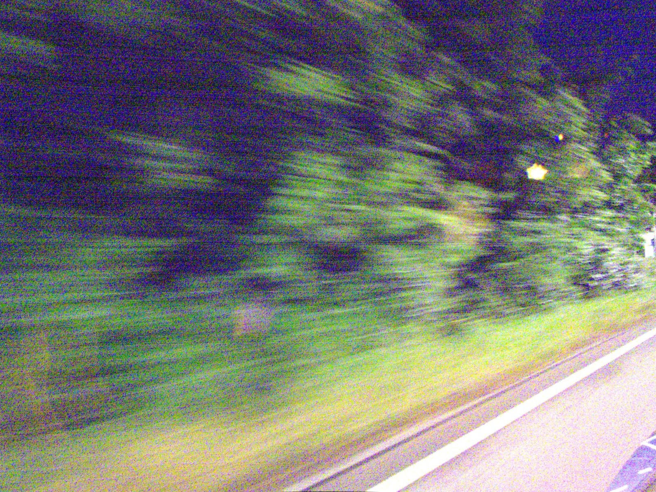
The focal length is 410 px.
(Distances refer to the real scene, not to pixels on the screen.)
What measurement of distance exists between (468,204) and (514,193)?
1.44 meters

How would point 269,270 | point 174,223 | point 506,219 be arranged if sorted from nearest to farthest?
point 269,270 → point 174,223 → point 506,219

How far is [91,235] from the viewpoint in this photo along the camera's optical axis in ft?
13.2

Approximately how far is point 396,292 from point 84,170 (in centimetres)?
419

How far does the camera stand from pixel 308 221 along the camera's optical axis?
457 centimetres

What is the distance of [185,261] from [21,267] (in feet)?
6.17

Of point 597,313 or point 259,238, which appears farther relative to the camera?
point 597,313

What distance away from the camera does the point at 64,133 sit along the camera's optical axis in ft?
16.9

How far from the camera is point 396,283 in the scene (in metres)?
5.28

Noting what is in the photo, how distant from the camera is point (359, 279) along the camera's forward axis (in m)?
4.75

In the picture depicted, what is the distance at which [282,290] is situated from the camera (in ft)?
15.7

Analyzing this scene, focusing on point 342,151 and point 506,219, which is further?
point 506,219

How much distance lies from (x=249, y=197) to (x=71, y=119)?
2.26 meters

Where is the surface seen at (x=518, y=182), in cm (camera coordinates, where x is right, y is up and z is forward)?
(445, 143, 951)

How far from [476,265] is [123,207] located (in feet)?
20.8

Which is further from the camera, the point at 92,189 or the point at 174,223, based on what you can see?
the point at 174,223

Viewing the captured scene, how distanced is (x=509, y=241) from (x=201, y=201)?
583cm

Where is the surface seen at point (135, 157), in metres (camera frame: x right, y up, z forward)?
(-1.98, 0.87, 4.17)

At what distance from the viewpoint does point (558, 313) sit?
725cm

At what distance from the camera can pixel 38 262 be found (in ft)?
12.0

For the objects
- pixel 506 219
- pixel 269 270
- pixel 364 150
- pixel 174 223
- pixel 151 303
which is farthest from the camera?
pixel 506 219

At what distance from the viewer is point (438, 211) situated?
6.47 meters

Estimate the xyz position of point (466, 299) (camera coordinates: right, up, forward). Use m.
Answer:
(2.15, -0.80, 6.33)
